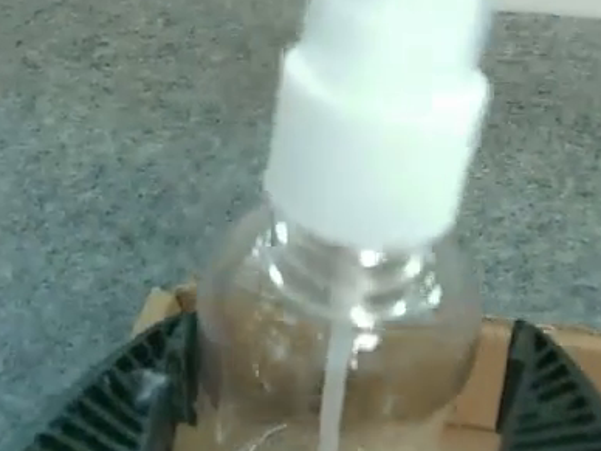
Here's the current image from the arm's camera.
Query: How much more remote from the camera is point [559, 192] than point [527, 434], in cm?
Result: 13.8 centimetres.
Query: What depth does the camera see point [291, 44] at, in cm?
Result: 28.9 centimetres.
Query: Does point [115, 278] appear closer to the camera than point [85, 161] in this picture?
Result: Yes.
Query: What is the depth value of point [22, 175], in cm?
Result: 24.4 centimetres.
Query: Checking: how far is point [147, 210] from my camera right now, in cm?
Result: 23.2 centimetres.
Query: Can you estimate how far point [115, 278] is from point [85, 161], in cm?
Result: 5.5 centimetres.
